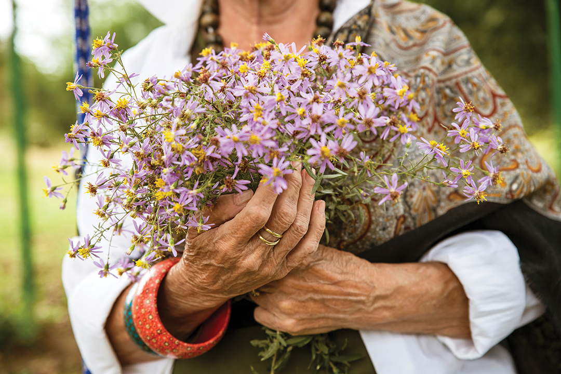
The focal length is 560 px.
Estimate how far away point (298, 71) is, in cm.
36.9
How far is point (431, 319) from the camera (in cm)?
52.2
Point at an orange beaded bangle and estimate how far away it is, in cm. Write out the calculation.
Position in the image: (158, 330)
Opposite edges: (137, 291), (210, 348)
Span in pixels = sqrt((210 - 137)^2 + (348 - 291)^2) = 93 px
True span ≈ 8.0 cm
Distance from the camera = focal length * true span / span in pixels = 560 * 8.0 / 93 = 48.2 cm
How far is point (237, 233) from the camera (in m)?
0.388
